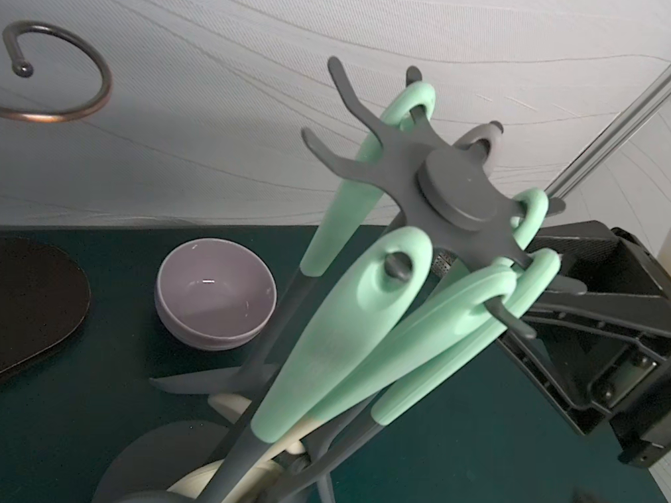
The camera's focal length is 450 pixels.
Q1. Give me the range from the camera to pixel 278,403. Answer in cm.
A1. approximately 16 cm

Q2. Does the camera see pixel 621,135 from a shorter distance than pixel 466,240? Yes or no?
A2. no

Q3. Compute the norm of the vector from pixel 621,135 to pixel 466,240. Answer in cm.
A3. approximately 80 cm

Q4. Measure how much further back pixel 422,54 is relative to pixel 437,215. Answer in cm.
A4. approximately 37 cm

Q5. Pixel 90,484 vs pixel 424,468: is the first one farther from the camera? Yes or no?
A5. no

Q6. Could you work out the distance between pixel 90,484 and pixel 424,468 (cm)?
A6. approximately 33 cm

